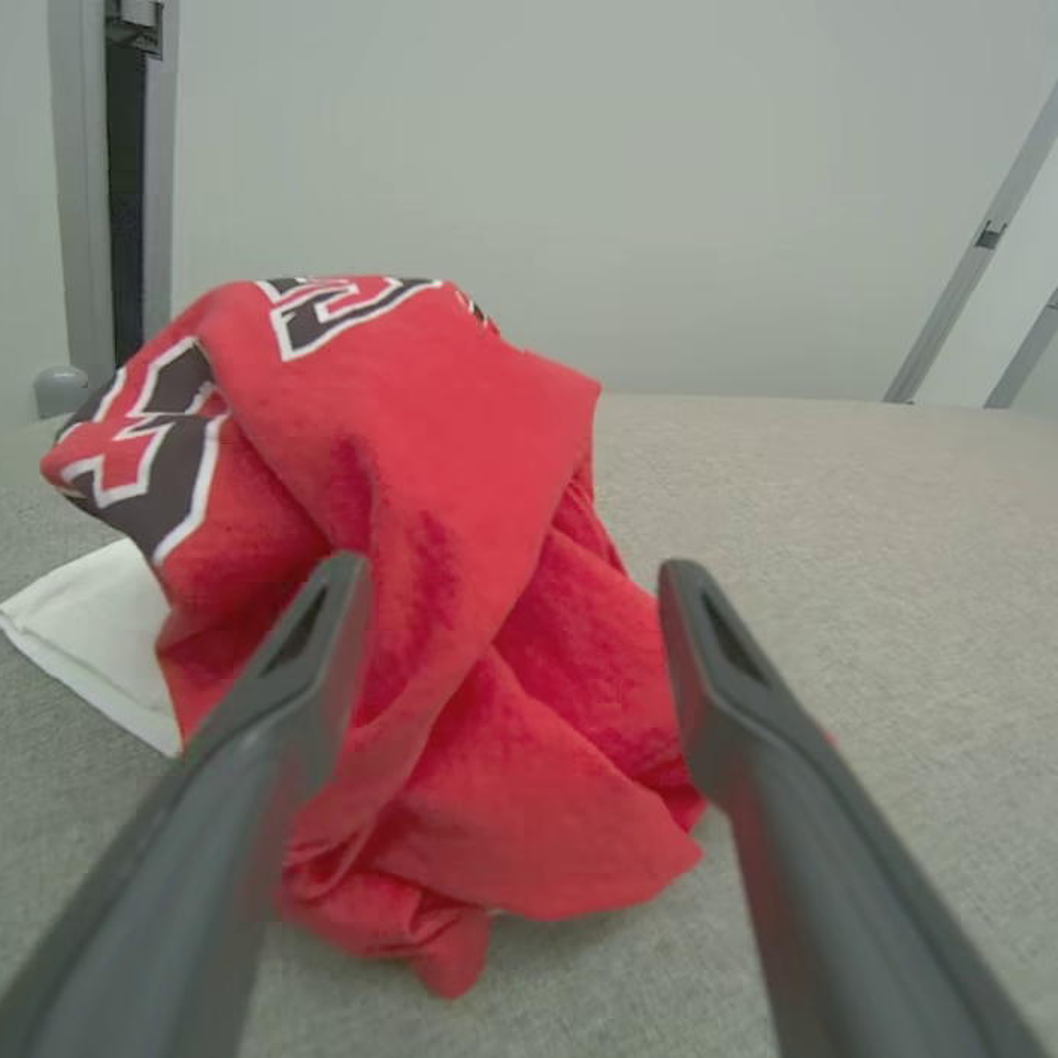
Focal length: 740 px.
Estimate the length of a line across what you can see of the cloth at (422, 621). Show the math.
Real size ≈ 15.1 cm
Endpoints: (243, 283), (577, 914)
Size in pixels = √((577 - 243)² + (914 - 283)²) = 714 px
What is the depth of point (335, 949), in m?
0.160
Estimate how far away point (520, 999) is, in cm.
15.8
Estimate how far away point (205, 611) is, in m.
0.143
